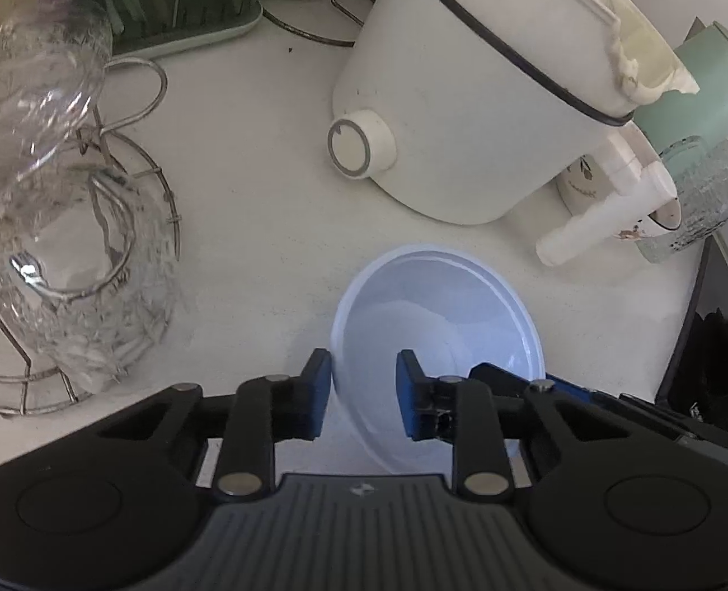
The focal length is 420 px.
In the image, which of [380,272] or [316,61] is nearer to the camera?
[380,272]

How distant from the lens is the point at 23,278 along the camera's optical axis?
8.7 centimetres

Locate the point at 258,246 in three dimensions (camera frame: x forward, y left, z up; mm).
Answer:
(218, 56, 26)

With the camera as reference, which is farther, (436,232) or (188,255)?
(436,232)

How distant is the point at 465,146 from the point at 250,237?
0.404ft

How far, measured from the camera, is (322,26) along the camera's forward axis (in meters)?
0.308

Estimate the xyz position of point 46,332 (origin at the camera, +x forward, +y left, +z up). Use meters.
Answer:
(0.095, 0.091, -0.013)

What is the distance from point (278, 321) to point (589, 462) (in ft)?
0.552

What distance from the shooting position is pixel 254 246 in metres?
0.217

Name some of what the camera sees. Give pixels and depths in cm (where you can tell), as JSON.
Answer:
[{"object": "green kettle", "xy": [712, 96]}, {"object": "translucent white plastic bowl", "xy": [438, 303], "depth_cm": 22.1}]

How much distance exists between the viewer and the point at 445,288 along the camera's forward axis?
0.216 metres

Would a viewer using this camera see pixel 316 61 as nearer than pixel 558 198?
Yes

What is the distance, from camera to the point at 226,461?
0.223 ft

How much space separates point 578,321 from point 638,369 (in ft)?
0.310

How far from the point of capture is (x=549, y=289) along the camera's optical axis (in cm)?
29.9

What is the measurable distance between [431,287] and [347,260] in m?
0.052

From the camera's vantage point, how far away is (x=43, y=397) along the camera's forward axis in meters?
0.145

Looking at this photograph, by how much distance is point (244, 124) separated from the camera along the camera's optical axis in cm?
24.1
